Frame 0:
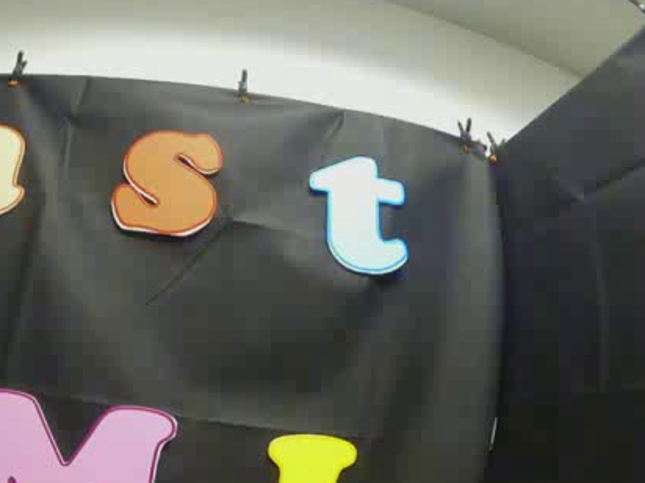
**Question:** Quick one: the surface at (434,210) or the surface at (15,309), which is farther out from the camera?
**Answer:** surface at (434,210)

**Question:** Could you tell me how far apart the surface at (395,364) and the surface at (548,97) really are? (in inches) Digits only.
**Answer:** 72.5

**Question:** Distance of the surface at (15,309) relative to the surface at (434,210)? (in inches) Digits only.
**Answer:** 32.1

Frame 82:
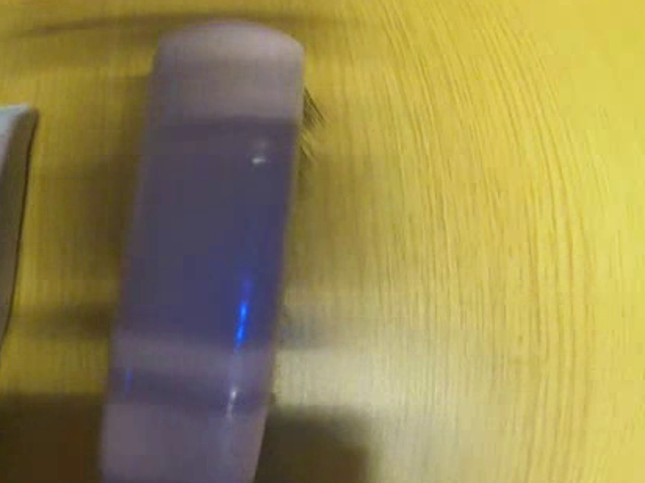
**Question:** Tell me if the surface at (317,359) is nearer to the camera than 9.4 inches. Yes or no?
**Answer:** Yes.

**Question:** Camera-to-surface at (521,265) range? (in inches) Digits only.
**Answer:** 6.6

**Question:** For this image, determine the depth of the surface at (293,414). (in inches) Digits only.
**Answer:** 5.8

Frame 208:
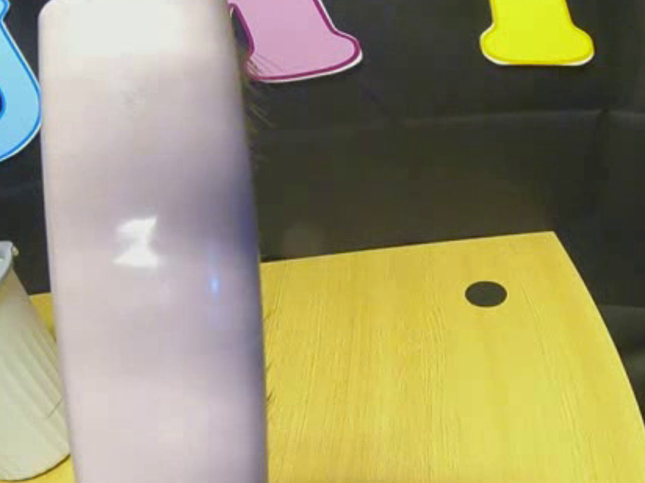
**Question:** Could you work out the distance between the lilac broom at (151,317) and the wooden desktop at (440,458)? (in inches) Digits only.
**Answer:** 16.3

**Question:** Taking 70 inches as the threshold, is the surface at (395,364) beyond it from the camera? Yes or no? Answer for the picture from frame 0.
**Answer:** No.

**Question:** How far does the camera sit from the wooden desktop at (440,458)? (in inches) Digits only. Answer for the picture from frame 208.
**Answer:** 16.1

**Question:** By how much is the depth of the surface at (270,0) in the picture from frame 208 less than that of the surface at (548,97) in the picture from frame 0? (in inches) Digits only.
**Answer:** 59.4

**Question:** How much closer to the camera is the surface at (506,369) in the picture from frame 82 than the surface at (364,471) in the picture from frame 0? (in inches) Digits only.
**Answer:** 24.3

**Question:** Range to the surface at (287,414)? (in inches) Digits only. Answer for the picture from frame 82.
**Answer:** 5.8

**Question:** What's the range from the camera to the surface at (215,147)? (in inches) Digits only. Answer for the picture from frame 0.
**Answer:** 36.0

